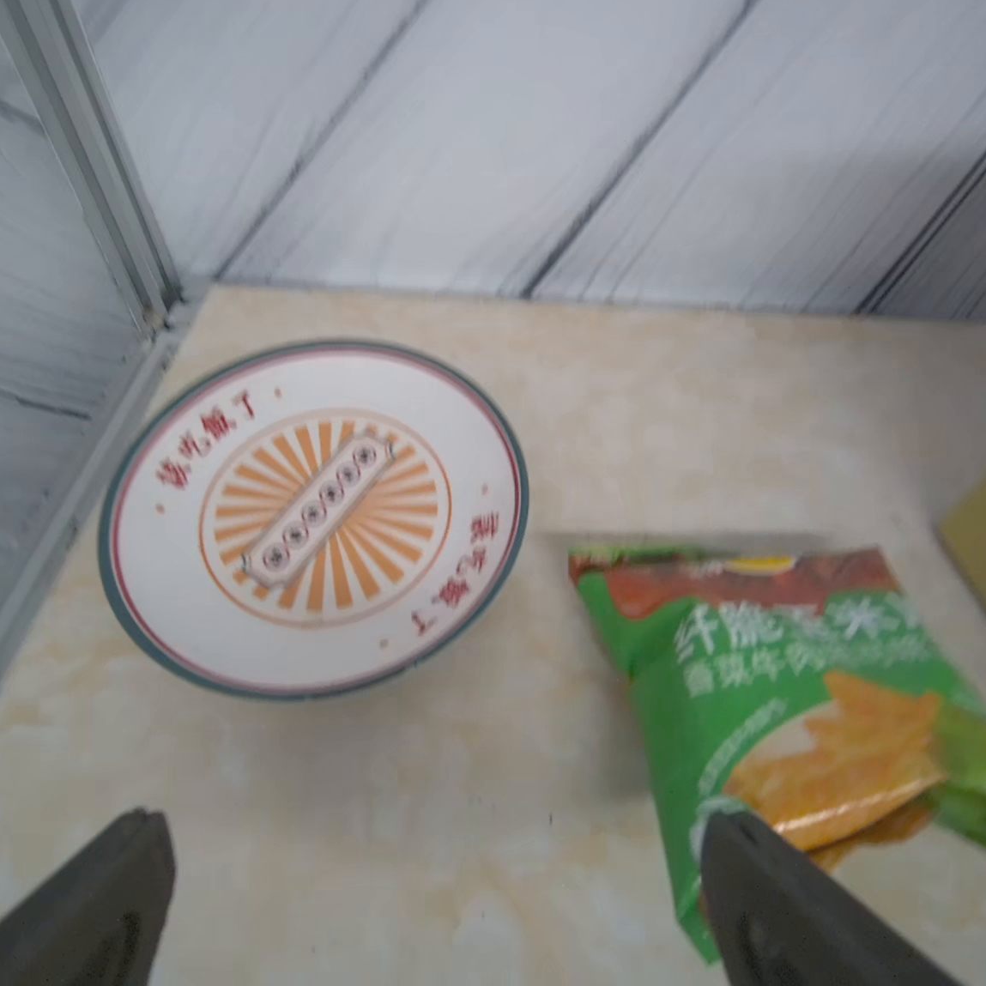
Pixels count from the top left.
lateral correction for the green snack packet @ (822, 715) ... right
the green snack packet @ (822, 715) forward offset from the gripper tips along the tool axis (inches) ... 2.6
the patterned plate @ (313, 518) offset left or right of the fingertips (inches; positive means right) ... -1.9
TCP approach distance the patterned plate @ (313, 518) (inches) ... 7.1
